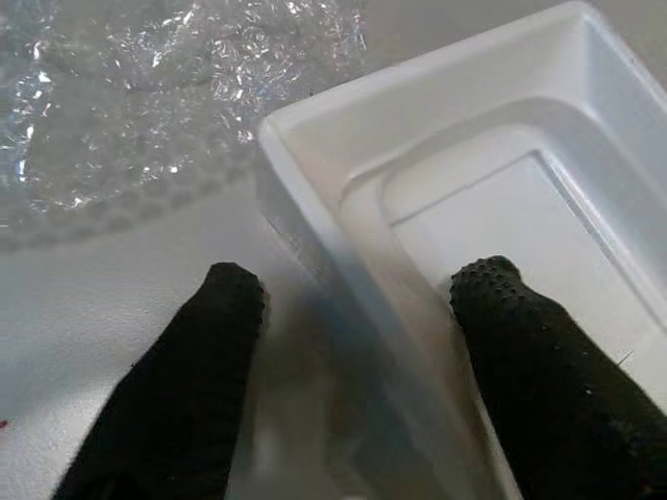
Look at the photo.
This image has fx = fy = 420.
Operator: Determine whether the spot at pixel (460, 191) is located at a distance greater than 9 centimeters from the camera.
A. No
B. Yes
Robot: B.
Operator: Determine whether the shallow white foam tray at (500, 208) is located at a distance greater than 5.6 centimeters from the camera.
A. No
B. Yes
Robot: B.
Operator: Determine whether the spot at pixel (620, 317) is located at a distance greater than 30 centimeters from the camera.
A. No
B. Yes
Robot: A.
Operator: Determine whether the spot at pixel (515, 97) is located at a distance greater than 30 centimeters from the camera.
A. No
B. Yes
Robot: A.
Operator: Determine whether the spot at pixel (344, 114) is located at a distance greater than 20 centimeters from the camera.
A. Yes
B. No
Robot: B.
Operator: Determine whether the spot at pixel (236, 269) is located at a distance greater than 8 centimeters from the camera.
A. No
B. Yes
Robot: B.
